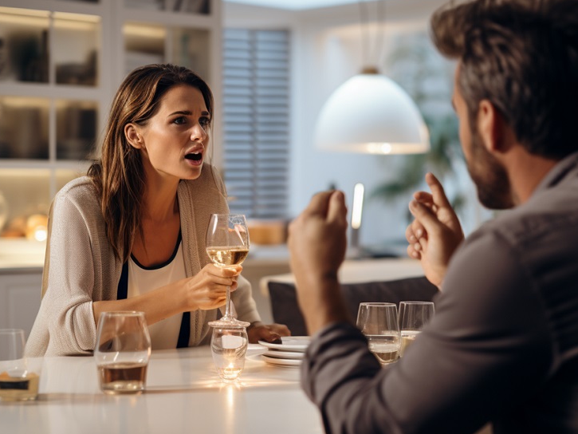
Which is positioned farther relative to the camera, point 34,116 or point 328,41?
point 328,41

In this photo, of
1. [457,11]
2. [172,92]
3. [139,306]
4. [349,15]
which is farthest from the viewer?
[349,15]

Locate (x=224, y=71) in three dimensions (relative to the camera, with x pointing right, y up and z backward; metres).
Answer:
(-0.48, 1.09, -6.75)

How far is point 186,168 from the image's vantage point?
7.61ft

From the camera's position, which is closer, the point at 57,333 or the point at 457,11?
the point at 457,11

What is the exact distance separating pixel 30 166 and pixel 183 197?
6.81 ft

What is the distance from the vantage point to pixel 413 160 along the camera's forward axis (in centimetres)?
669

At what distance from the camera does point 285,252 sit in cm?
495

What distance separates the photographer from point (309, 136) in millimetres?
7009

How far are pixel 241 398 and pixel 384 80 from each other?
10.0 ft

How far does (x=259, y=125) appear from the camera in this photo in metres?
6.95

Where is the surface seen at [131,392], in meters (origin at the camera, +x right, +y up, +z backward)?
(-0.26, -0.29, -1.49)

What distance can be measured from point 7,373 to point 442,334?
2.56 ft

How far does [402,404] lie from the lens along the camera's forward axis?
3.19ft

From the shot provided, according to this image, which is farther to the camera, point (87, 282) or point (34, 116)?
point (34, 116)

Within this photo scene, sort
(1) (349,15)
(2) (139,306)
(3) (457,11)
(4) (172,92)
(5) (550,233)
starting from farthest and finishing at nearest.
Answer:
(1) (349,15)
(4) (172,92)
(2) (139,306)
(3) (457,11)
(5) (550,233)

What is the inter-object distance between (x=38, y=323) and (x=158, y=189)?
48 centimetres

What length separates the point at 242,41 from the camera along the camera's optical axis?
22.4 ft

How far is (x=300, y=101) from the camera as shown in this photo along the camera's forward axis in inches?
276

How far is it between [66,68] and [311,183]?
2.98 meters

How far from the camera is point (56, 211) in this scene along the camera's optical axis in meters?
2.19

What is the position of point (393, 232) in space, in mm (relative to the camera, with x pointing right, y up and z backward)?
(810, -121, -7030)

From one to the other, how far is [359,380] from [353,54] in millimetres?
6051
